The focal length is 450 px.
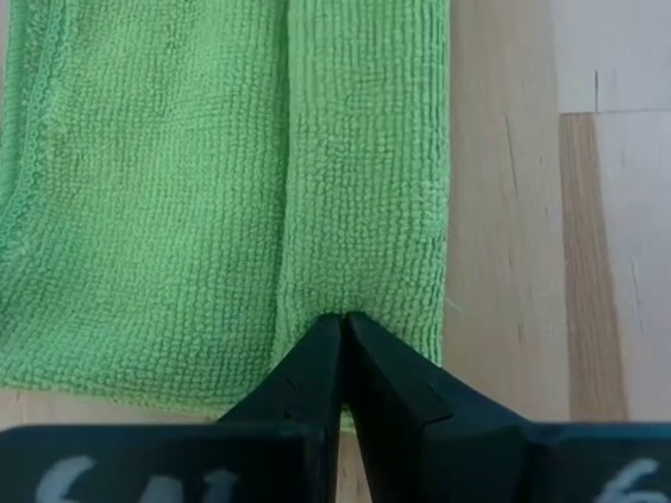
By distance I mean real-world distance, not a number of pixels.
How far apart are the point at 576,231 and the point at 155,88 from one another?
112mm

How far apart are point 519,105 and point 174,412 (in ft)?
0.38

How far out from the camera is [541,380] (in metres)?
0.11

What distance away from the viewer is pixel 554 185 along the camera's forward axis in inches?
4.41

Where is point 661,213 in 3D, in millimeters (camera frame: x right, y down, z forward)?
(75, -9, 110)

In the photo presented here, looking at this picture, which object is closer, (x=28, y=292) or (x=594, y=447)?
(x=594, y=447)

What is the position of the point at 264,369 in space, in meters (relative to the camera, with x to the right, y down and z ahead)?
(-0.017, 0.029, 0.109)

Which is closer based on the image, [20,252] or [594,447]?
[594,447]

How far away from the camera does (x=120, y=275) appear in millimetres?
113

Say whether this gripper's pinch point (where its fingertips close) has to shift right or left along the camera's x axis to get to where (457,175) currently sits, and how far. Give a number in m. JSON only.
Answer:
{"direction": "right", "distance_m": 0.029}

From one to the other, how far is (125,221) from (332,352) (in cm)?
6.9

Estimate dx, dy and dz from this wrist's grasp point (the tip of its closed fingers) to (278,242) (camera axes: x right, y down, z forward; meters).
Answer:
(-0.015, -0.022, 0.003)

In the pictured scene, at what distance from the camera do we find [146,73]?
4.67 inches

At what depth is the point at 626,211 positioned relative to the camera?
110 mm

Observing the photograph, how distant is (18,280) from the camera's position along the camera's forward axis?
4.34 inches

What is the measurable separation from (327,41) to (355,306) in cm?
6.4

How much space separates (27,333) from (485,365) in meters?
0.12

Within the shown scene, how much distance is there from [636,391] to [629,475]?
84 mm

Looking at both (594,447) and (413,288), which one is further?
(413,288)

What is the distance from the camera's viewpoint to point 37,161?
0.12 meters

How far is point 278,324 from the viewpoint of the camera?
0.11m

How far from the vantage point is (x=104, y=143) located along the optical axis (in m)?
0.12

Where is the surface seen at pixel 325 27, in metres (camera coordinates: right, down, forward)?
(-0.003, -0.054, 0.110)

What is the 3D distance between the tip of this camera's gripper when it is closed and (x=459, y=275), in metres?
0.03
